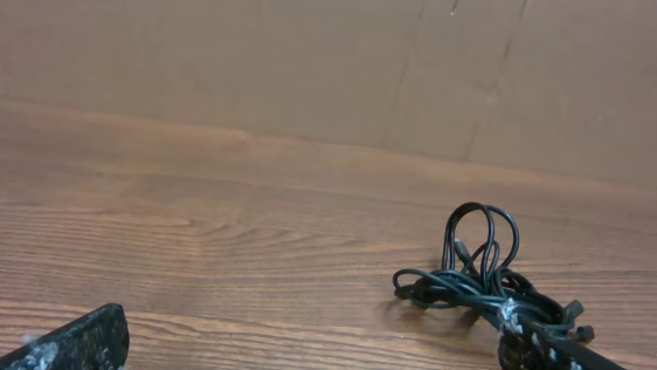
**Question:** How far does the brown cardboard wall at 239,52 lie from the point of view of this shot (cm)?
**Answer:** 55.7

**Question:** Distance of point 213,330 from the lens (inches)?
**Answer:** 11.0

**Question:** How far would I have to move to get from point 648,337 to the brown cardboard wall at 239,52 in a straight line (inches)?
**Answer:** 22.9

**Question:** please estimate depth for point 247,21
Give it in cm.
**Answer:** 53.8

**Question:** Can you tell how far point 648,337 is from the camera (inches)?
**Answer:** 13.9

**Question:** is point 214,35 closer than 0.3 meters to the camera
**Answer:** nope

